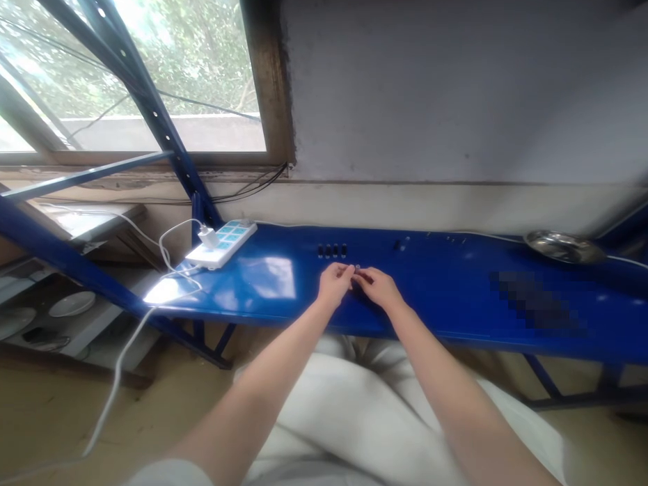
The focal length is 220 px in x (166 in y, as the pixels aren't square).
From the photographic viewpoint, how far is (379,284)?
41.5 centimetres

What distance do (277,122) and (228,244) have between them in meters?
0.407

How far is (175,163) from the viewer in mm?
546

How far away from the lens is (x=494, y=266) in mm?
580

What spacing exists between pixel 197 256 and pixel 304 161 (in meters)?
0.416

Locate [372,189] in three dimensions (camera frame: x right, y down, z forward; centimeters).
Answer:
(13.1, -19.0, 60.4)

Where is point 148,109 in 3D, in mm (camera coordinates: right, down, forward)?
(-384, -386, 455)

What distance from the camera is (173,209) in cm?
70.6

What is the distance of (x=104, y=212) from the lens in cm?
64.7

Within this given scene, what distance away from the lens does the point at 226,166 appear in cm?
60.7

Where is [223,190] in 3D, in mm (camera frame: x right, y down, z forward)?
(-295, -205, 626)

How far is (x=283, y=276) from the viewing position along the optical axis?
1.750 m

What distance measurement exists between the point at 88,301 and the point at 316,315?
803 millimetres

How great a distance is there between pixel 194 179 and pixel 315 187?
34.4 centimetres

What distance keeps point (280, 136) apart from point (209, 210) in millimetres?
360

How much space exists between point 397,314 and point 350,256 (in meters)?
0.287

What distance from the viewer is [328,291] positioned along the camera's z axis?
15.33 inches

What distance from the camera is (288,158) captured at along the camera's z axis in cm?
56.1
